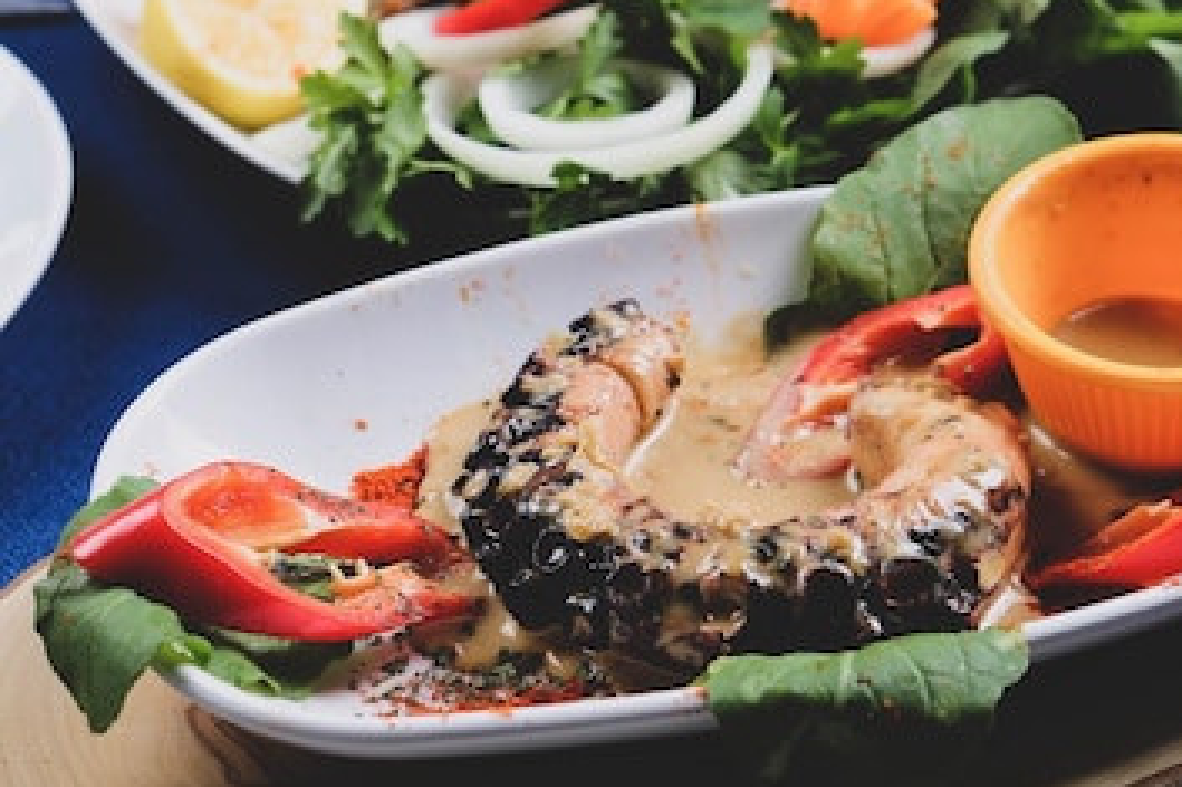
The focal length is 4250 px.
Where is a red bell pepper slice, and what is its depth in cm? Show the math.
Position in the image: (259, 524)
Edges: (71, 537), (467, 564)
Apparent size = √((467 - 71)² + (564 - 537)²) = 397 px
Physical size ≈ 7.7 cm
Depth = focal length · physical size / apparent size = 4250 · 7.7 / 397 = 82.4 cm
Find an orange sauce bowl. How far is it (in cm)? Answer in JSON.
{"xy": [1163, 293], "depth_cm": 88.5}
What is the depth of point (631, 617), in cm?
81.0
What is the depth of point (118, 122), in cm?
103.2
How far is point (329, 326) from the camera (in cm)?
87.9
